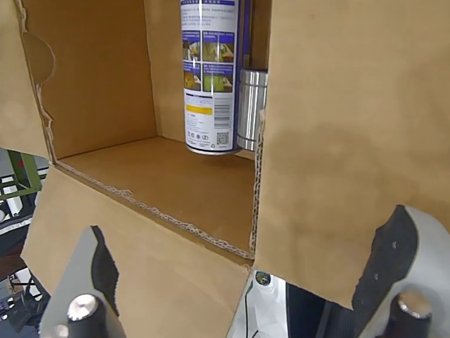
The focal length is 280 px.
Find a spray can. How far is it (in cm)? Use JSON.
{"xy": [215, 58], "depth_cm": 24.0}
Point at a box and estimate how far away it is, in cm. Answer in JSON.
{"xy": [107, 58], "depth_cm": 34.1}
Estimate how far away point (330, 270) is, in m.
0.146
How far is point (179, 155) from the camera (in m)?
0.349
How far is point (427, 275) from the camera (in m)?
0.075
